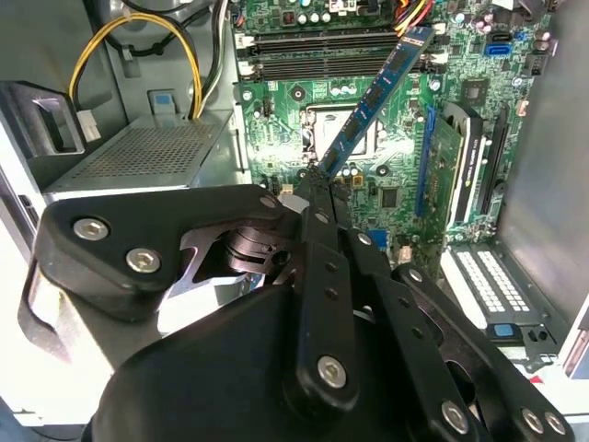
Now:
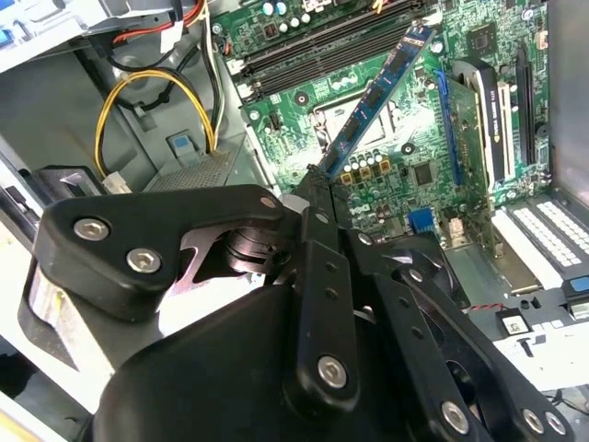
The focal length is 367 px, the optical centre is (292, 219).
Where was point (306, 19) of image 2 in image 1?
[326, 19]
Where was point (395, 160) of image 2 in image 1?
[367, 178]
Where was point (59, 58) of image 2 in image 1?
out of view
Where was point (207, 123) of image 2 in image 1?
[198, 89]
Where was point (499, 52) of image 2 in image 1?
[485, 107]
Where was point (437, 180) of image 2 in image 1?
[400, 207]
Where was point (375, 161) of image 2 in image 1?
[350, 174]
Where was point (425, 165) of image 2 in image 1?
[393, 190]
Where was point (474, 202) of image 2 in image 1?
[429, 235]
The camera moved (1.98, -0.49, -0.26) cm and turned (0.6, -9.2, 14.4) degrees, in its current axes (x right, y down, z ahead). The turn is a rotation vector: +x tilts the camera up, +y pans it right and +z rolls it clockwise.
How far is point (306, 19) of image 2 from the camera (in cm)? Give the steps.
Same point in image 1: (326, 19)
Lens distortion: small
Without the rotation = (326, 19) rotated by (-0.6, 9.2, -14.4) degrees = (334, 11)
Parallax in x = 334 - 306 = 28 px
Pixels from centre = 334 - 292 = 42 px
Depth = (focal length × move right - pixels from centre × move ahead) / parallax = (367 × 1.98 - 42 × (-0.26)) / 28 = (726.66 - (-10.92)) / 28 = 737.58 / 28 = 26.3 cm
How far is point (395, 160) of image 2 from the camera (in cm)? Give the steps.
Same point in image 1: (367, 178)
Lens distortion: small
Without the rotation = (367, 178) rotated by (-0.6, 9.2, -14.4) degrees = (417, 154)
Parallax in x = 417 - 395 = 22 px
Pixels from centre = 417 - 292 = 125 px
Depth = (focal length × move right - pixels from centre × move ahead) / parallax = (367 × 1.98 - 125 × (-0.26)) / 22 = (726.66 - (-32.5)) / 22 = 759.16 / 22 = 34.5 cm
